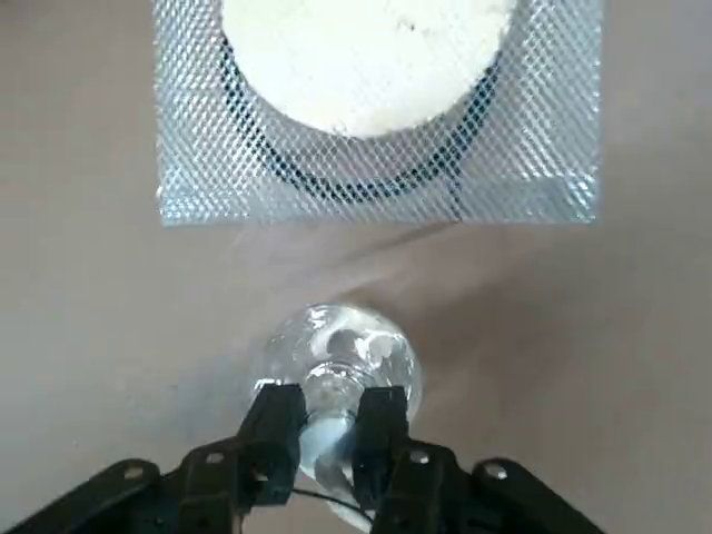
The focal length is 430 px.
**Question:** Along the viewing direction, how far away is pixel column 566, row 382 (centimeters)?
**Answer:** 25.3 cm

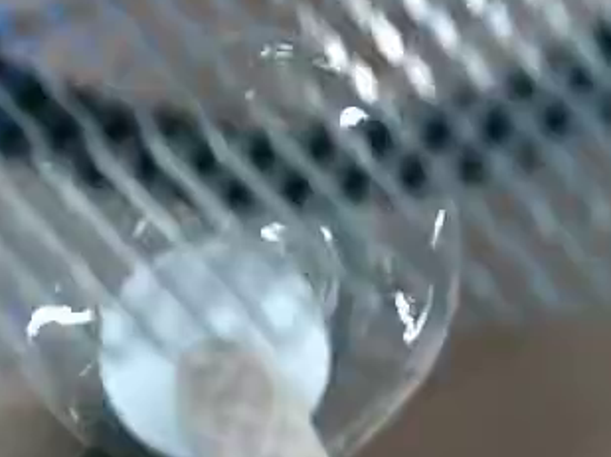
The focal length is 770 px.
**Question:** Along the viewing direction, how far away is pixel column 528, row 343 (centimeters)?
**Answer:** 17.8 cm

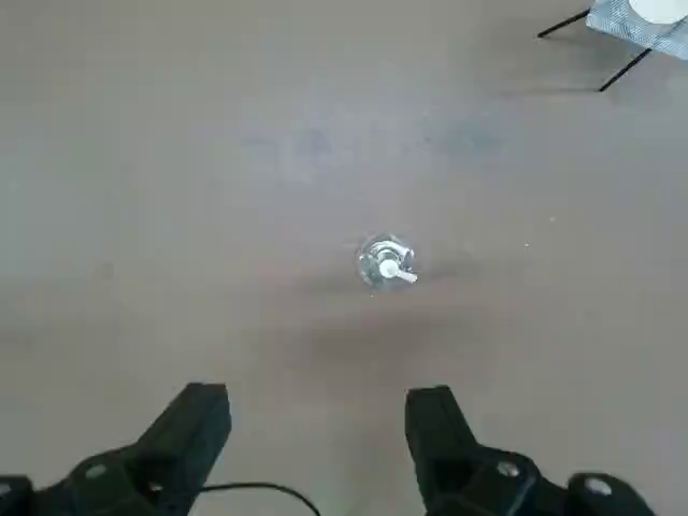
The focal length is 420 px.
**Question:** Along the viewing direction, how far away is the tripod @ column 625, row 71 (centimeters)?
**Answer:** 53.5 cm

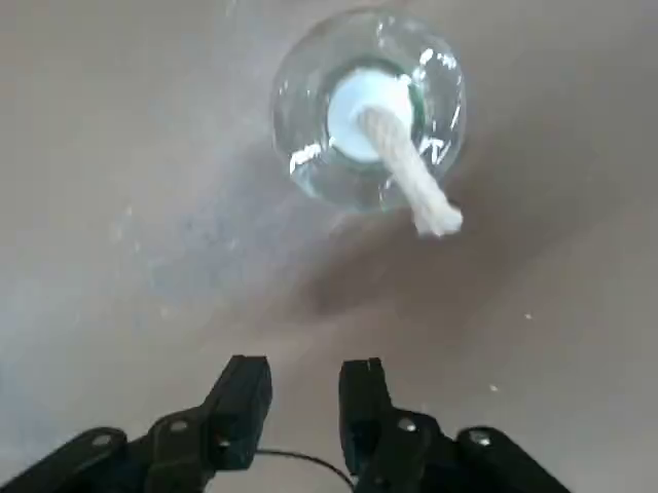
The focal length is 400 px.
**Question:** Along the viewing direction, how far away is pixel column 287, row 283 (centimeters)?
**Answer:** 22.6 cm

